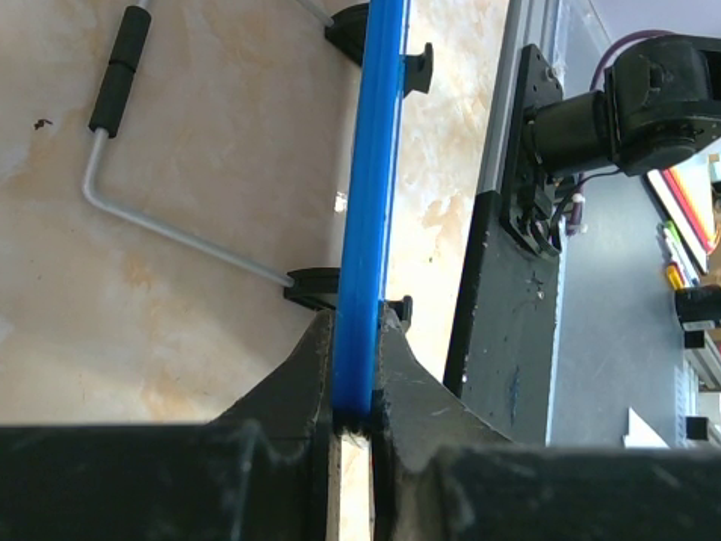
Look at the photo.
**Tell me: point x=561, y=166 or the black grip at x=118, y=67, which is nearer the camera? Tell me briefly.**
It looks like the black grip at x=118, y=67 is nearer.

**What's the camera's distance to point x=67, y=502? Tell me briefly.**
Roughly 3.3 cm.

**quick q: point x=222, y=307 under 40 cm from the cam?**
Yes.

**how much further back is point x=457, y=348 compared to point x=343, y=337
Tell me briefly.**
Roughly 29.8 cm farther from the camera.

**Is point x=590, y=126 at less than 70 cm from the camera?**
Yes.

**Estimate depth: point x=167, y=112. Tell me briefly.**
About 22.8 cm from the camera.

**I'd like to know the distance between point x=67, y=502 and the black grip at x=118, y=67. Tell me briefly.**
About 20.9 cm apart.

